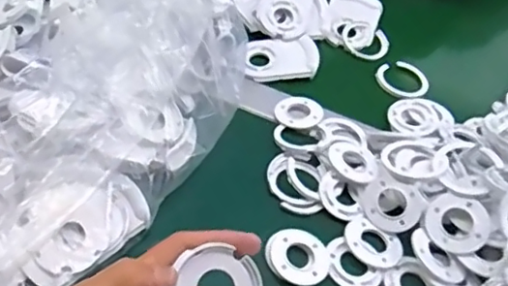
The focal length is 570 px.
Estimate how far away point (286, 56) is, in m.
0.590
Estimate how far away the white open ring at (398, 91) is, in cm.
59.7
